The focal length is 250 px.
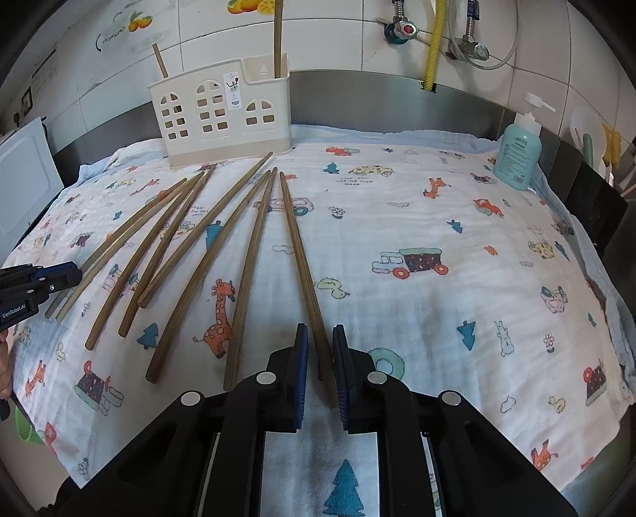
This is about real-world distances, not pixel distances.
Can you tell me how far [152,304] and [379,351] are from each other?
15.1 cm

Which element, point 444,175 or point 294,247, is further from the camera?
point 444,175

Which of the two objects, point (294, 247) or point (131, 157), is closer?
point (294, 247)

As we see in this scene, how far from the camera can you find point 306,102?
13.73 inches

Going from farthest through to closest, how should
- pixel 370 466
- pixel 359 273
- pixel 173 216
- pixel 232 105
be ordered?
pixel 232 105, pixel 173 216, pixel 359 273, pixel 370 466

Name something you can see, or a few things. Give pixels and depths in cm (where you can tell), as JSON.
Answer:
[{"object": "green soap bottle", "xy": [517, 154]}, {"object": "cloth", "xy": [437, 219], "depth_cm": 20.0}, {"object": "holder", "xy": [221, 115], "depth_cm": 25.0}]

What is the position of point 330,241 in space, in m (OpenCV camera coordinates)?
(0.010, -0.021, 0.181)

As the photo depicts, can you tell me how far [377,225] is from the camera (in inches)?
7.60

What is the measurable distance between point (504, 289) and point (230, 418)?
7.43 inches

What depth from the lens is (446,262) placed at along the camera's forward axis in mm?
164

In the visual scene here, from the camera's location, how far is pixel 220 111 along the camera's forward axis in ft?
0.805

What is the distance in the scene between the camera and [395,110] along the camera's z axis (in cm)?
35.3

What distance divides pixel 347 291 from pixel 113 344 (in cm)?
16.6

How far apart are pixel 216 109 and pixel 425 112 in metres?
0.354

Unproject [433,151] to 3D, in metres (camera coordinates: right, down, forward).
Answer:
(0.182, -0.187, 0.322)

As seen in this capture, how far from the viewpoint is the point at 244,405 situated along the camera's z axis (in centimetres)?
5.8

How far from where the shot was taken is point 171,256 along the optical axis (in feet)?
0.547

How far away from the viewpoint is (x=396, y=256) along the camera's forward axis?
16.9cm
